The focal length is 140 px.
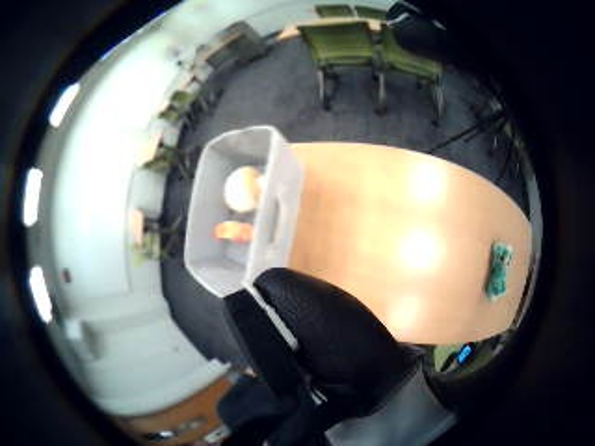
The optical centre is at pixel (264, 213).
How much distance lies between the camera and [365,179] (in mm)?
290

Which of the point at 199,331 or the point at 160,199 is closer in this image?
the point at 199,331

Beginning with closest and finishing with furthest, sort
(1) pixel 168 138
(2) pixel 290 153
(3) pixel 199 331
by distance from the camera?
(2) pixel 290 153, (3) pixel 199 331, (1) pixel 168 138

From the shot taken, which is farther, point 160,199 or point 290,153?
point 160,199

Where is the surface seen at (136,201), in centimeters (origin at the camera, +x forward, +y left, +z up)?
(202.6, 228.9, 21.5)

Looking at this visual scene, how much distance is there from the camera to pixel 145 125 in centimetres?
190.7

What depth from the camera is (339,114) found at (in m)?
1.032

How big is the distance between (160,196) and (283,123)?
2.527 meters

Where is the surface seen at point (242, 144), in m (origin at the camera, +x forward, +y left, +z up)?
(0.313, 0.051, 0.162)

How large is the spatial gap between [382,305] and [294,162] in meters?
0.390

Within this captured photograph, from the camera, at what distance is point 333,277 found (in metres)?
0.308

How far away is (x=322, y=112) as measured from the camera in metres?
1.115

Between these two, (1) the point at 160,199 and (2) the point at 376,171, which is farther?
(1) the point at 160,199

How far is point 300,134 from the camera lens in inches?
47.66

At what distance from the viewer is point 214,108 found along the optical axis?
2.039m

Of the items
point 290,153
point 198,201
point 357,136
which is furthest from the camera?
point 357,136

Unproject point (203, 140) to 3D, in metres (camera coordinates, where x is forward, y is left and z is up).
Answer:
(2.026, 0.967, 1.168)

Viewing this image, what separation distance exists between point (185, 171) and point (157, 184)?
0.927 meters

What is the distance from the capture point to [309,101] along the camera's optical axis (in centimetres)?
119.1

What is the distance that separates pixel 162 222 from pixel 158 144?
153.0 cm

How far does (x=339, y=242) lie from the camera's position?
31.1 centimetres

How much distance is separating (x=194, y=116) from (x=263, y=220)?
10.722 ft

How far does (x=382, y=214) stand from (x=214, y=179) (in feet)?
1.391
